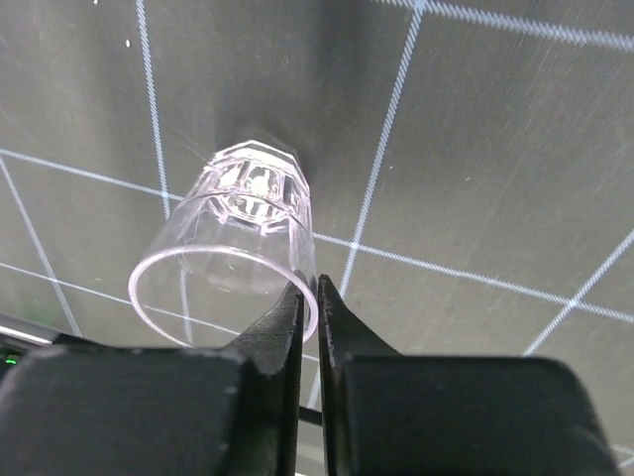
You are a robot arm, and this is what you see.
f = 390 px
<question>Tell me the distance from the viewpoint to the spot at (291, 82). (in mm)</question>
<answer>153mm.</answer>
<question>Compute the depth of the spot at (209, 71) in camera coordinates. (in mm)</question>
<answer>158mm.</answer>
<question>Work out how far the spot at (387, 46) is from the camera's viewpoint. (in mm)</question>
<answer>137mm.</answer>
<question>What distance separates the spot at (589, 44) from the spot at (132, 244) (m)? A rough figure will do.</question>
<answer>0.24m.</answer>
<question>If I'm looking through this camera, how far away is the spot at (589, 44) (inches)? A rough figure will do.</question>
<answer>5in.</answer>
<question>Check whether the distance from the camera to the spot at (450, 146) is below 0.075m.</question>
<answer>No.</answer>
